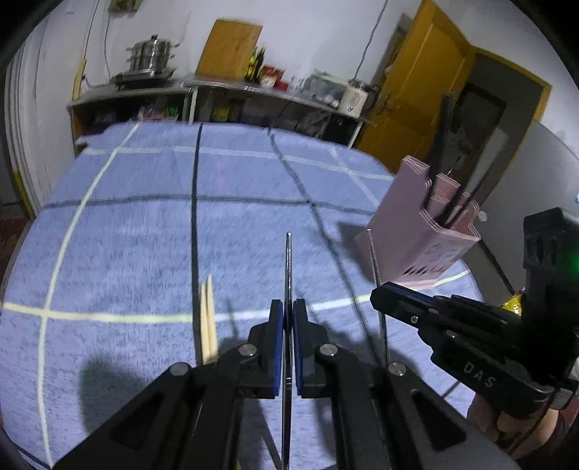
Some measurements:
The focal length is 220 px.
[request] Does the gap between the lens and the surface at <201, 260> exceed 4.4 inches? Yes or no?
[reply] yes
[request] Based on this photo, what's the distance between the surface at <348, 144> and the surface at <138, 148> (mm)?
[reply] 1329
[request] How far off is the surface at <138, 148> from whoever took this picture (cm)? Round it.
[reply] 31
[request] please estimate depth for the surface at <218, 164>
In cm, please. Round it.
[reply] 33
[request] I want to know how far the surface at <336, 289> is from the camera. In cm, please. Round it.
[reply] 24
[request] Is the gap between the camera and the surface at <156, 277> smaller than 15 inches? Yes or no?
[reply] yes
